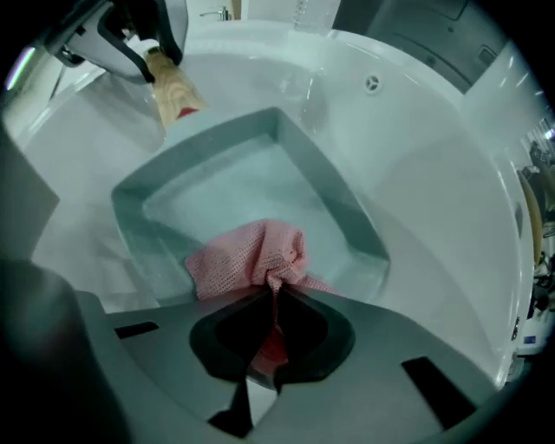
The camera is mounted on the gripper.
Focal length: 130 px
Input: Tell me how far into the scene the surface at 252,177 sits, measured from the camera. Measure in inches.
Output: 4.7 inches
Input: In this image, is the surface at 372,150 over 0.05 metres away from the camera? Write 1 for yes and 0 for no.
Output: 1
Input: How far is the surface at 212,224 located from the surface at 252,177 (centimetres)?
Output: 5.6 centimetres
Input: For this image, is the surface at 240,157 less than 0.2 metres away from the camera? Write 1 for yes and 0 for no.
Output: 1
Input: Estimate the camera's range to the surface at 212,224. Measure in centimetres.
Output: 10.3 centimetres
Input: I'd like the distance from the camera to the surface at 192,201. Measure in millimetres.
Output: 98 millimetres
